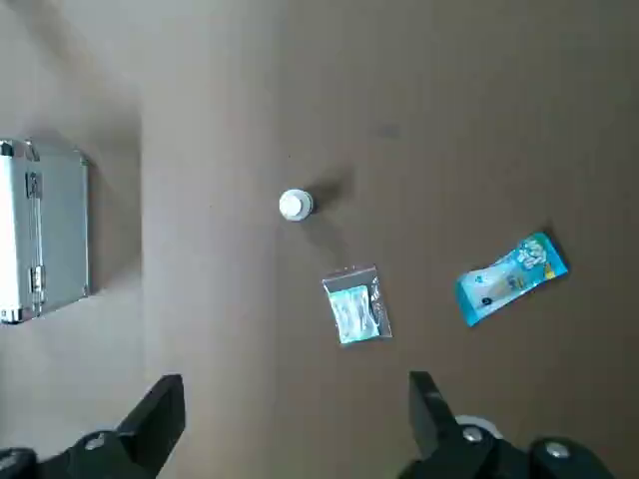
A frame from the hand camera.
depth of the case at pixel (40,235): 0.55 m
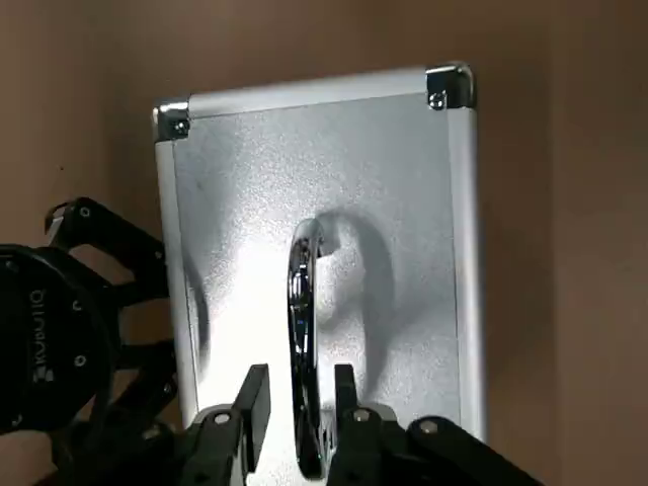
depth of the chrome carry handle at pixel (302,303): 0.14 m
